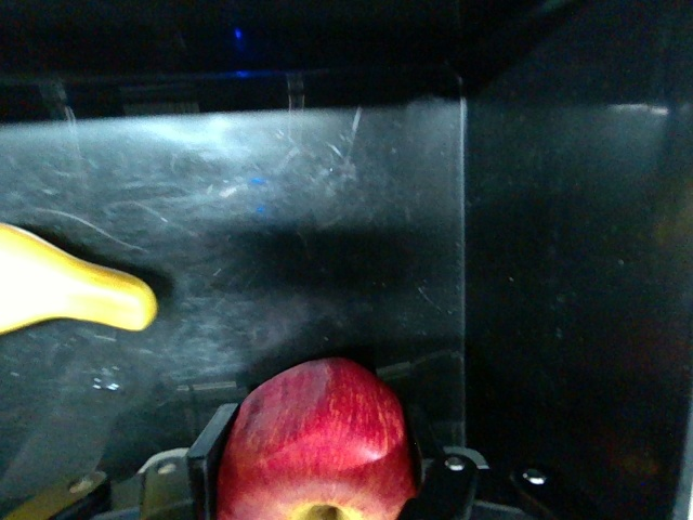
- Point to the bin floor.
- (325, 207)
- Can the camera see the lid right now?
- no
